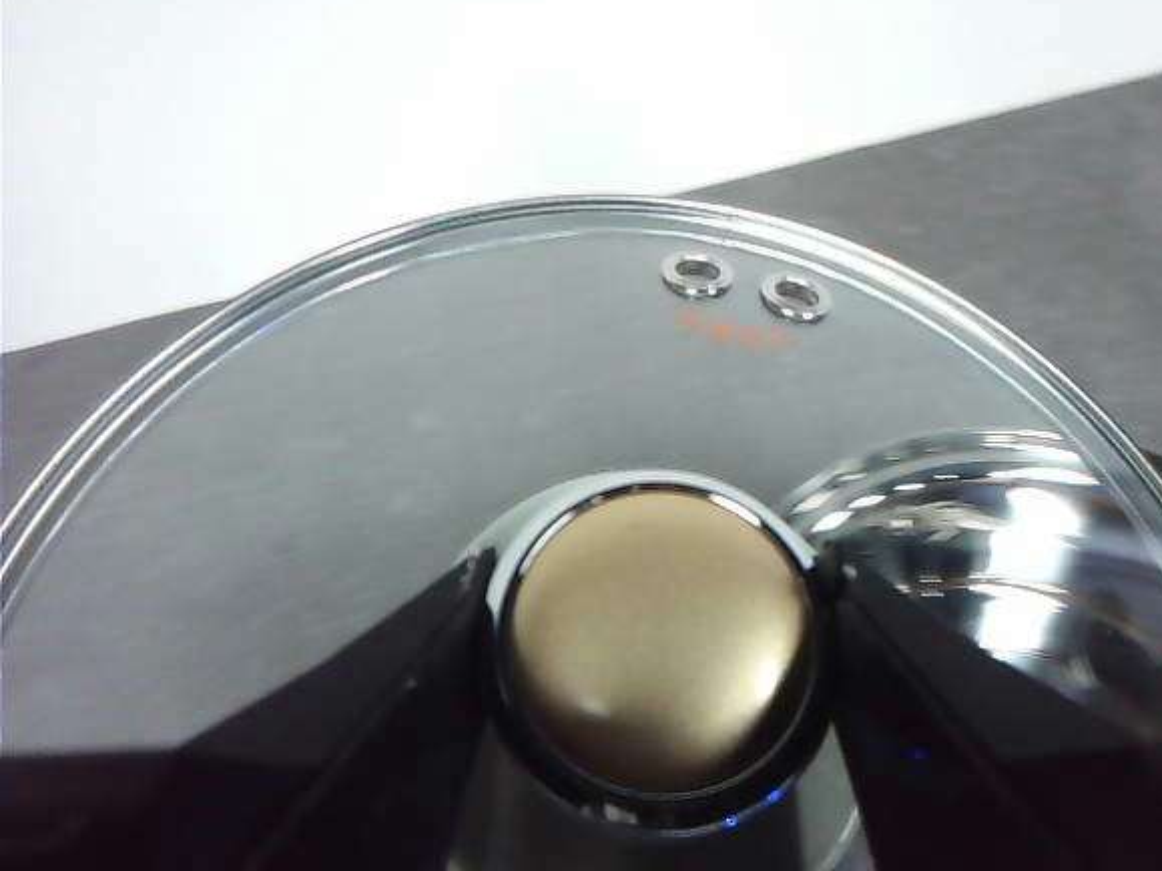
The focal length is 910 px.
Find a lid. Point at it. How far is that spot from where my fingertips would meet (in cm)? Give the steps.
Where the fingertips would meet: pixel (656, 574), depth ≈ 13.3 cm
Lid: pixel (306, 460), depth ≈ 16.7 cm
Forward = object depth - fingertip depth = 16.7 - 13.3 = 3.4 cm
Right of the fingertips ≈ -6.4 cm
Down from the fingertips ≈ -1.4 cm
Total distance = √(forward² + right² + down²) = √(3.4² + (-6.4)² + (-1.4)²) = 7.4 cm
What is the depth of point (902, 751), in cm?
9.3
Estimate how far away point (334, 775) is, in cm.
7.5
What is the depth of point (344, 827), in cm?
7.7
